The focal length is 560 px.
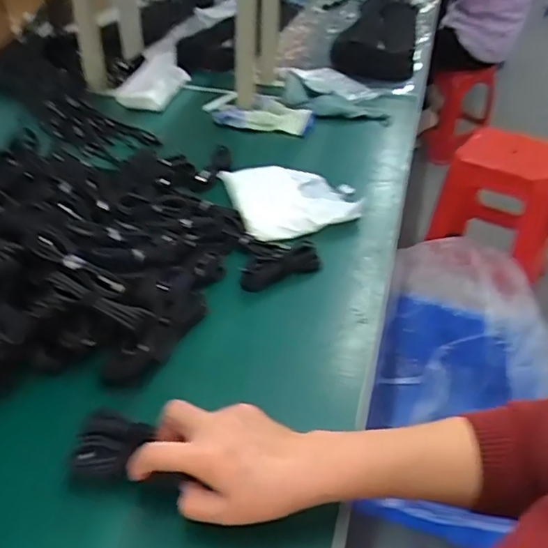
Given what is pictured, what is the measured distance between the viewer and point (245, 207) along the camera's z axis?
806 mm

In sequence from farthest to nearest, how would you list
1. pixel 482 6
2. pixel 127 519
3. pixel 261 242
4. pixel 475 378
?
pixel 482 6 > pixel 475 378 > pixel 261 242 > pixel 127 519

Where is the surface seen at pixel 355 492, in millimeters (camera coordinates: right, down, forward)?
(60, 161, 408)

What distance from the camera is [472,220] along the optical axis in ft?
6.971

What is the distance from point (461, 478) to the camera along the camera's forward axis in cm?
41.8

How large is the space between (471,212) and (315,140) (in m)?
1.160

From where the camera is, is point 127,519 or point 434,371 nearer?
point 127,519

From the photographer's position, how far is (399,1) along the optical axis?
1.812 m

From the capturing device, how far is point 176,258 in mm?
659

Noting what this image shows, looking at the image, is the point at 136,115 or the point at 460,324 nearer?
the point at 136,115

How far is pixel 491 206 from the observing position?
79.63 inches

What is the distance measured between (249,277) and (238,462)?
0.316m

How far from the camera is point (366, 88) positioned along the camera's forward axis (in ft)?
4.229

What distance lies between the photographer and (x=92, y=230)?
60.7 cm

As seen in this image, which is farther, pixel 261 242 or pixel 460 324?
pixel 460 324

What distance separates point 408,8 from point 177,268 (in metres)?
1.637

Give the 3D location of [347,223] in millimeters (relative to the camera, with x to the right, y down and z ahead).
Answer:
(108, -74, 816)

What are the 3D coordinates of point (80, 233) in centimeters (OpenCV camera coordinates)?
(-20.4, -4.2, 58.7)

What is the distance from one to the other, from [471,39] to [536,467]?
2.099 m

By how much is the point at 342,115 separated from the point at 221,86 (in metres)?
0.271

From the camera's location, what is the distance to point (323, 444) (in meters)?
0.418

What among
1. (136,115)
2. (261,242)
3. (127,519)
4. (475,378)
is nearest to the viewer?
(127,519)

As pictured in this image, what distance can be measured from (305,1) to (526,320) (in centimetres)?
111.9
